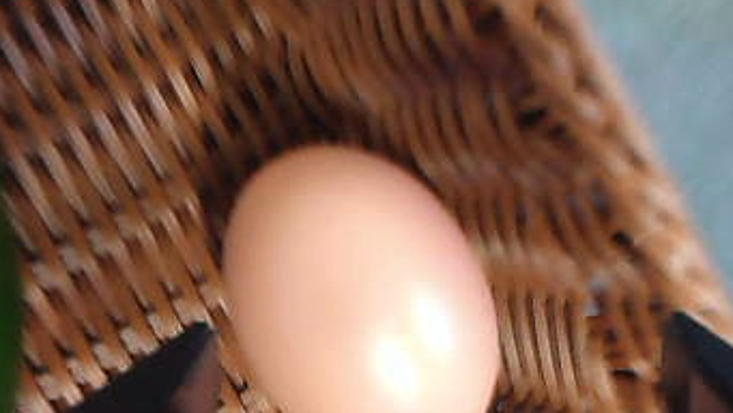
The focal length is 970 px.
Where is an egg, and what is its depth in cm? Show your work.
Location: (357, 293)
Edge pixels: (243, 359), (475, 256)
Size in pixels = sqrt((475 - 243)**2 + (359 - 256)**2) = 254 px
Physical size ~ 4.4 cm
Depth = focal length * physical size / size in pixels = 970 * 4.4 / 254 = 16.8 cm
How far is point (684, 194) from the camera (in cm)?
23.6
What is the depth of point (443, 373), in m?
0.163
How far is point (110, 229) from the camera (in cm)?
18.6
